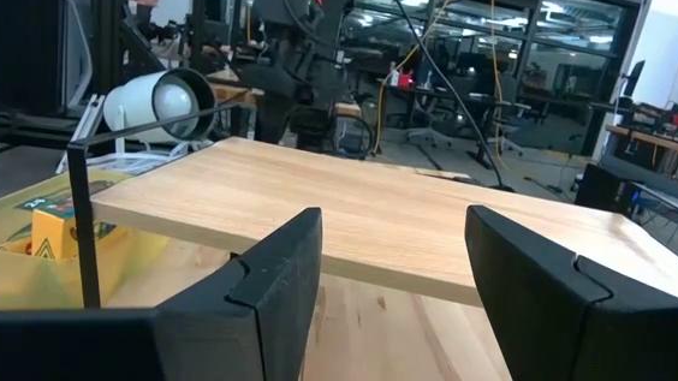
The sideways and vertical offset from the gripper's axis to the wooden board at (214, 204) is 0.109 m to the left and 0.060 m down.
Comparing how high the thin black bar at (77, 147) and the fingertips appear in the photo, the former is higher.
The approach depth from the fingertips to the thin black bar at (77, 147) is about 0.115 m.
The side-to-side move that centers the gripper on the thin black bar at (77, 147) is 0.174 m to the left.
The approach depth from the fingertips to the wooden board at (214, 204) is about 0.135 m.
